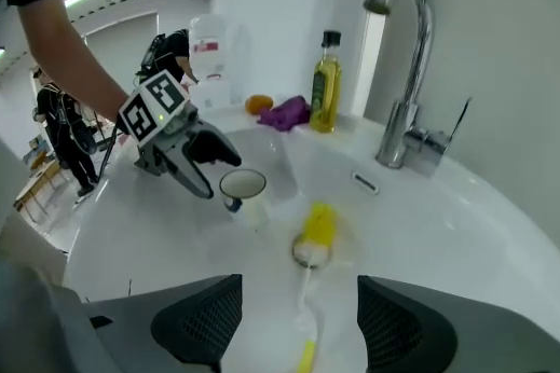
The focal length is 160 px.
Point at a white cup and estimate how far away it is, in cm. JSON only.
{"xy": [251, 204], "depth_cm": 26.8}
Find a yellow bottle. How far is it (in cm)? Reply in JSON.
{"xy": [328, 71], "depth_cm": 26.0}
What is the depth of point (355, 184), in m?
0.264
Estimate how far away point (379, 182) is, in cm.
23.2
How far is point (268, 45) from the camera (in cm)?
57.8
